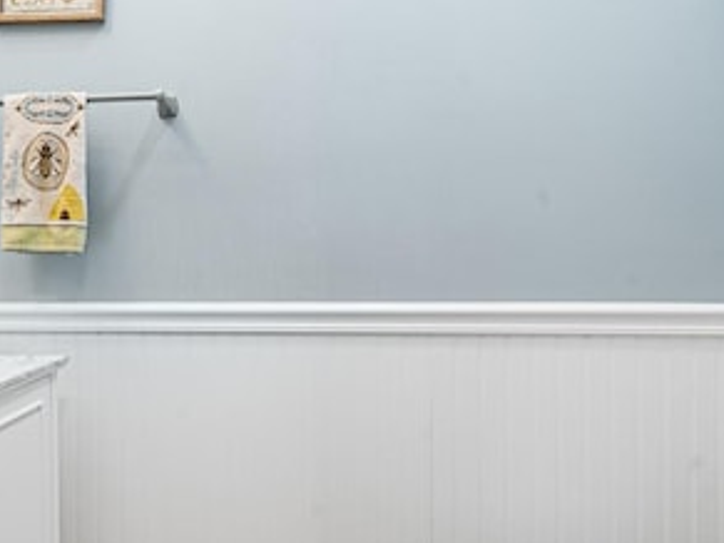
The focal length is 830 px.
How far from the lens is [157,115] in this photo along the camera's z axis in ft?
5.59

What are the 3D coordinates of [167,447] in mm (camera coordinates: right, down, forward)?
(-411, 371, 1708)

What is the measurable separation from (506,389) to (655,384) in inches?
11.0

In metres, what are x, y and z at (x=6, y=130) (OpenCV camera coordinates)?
(-0.73, -0.29, 1.62)

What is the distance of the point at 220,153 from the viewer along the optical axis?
1709mm

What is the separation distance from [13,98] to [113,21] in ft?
0.89

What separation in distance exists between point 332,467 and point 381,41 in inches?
34.4

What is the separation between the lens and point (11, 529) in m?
1.26

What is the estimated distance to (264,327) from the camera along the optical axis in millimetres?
1701

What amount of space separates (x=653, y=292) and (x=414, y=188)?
0.50 metres

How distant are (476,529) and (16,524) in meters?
0.90

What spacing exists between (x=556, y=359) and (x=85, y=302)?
0.97 meters

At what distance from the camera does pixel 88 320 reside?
1.69m

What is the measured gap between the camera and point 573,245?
1.71 m

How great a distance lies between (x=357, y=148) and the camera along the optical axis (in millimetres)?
1709

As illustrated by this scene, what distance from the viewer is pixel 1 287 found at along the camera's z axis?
1705mm

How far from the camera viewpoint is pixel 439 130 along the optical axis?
5.60ft

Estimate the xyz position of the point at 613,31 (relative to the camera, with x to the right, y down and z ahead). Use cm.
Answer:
(48, -47, 171)
